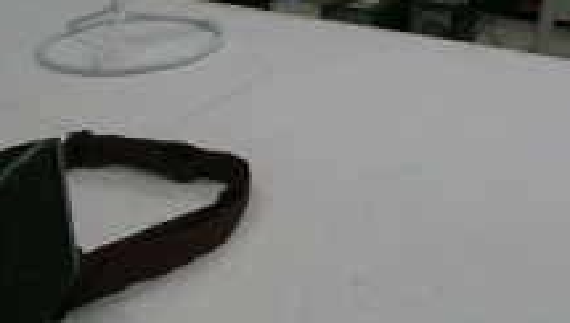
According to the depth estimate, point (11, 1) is 579 mm from the camera.
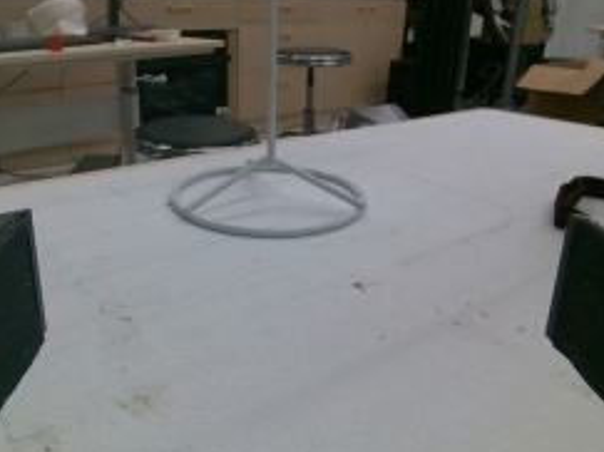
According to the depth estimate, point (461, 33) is 1866 mm from the camera.
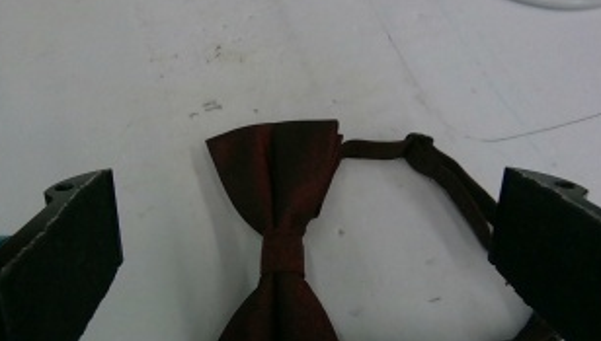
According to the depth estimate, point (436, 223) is 189 mm from the camera.
